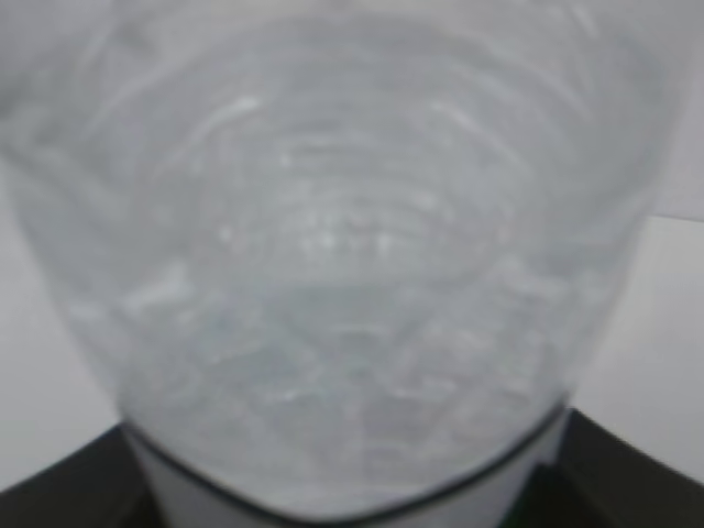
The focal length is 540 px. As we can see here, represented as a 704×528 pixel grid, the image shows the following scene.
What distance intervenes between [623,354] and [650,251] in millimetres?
103

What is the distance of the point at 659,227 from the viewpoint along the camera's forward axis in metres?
0.41

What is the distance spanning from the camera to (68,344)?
33.4 cm

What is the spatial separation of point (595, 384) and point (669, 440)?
4.3 centimetres

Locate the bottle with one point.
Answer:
[342, 275]

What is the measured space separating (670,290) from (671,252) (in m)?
0.04

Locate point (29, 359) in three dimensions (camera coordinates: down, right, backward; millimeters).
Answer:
(69, -195, -327)

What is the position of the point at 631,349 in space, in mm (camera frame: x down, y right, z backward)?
(62, 164, -322)

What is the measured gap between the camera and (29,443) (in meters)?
0.28

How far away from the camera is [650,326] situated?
0.34 metres

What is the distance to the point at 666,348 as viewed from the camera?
12.68 inches

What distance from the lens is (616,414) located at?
0.951 ft

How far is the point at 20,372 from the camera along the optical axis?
0.32m

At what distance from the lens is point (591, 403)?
0.29 metres

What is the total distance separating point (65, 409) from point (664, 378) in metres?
0.33
